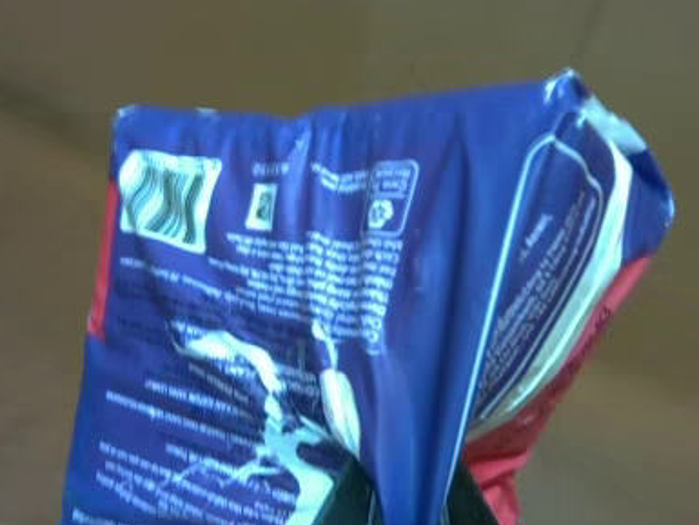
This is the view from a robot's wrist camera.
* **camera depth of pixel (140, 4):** 50.4 centimetres
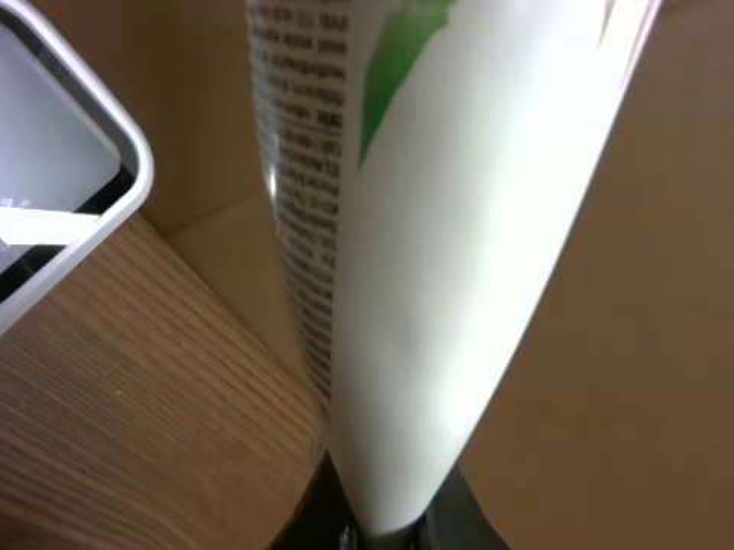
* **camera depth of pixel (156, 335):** 27.8 centimetres
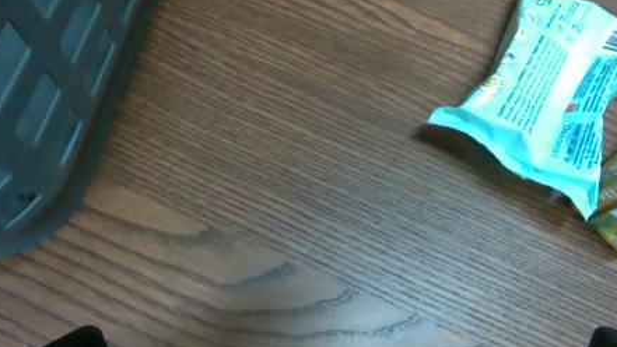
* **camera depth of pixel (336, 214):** 21.5 centimetres
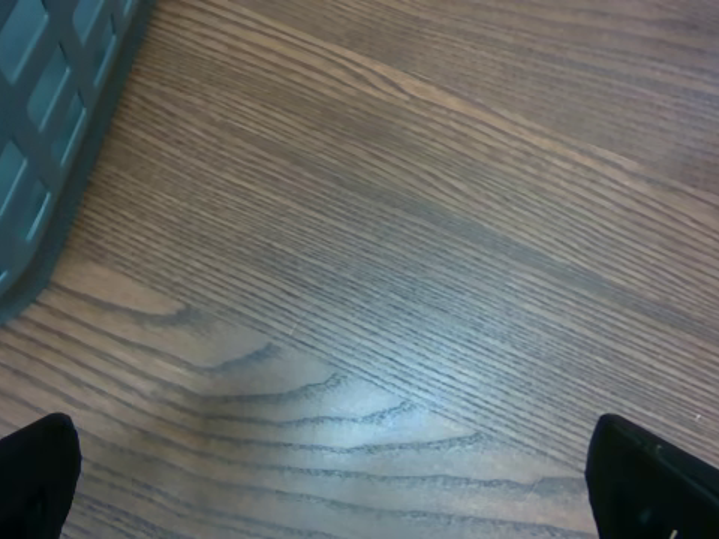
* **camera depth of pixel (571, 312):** 23.1 centimetres
